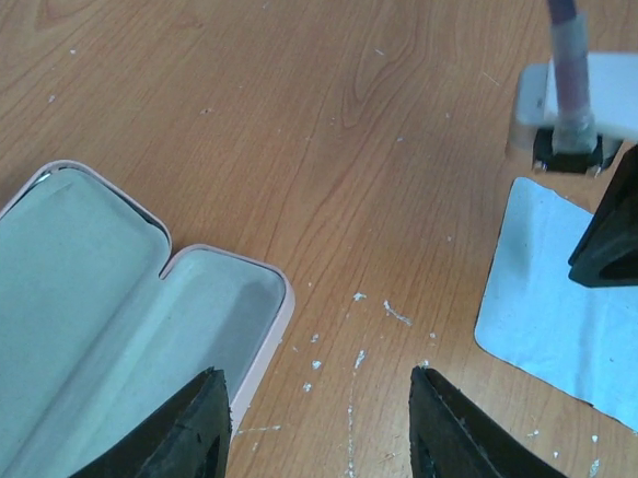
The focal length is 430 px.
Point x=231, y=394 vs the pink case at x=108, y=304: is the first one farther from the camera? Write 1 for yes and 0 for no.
0
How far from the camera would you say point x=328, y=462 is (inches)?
About 8.3in.
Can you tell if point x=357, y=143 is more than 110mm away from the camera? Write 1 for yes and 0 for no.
1
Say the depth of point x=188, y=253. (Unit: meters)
About 0.215m from the camera.
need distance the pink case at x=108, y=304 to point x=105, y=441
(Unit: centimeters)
~6.1cm
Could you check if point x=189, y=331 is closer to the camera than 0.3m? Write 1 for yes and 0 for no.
1
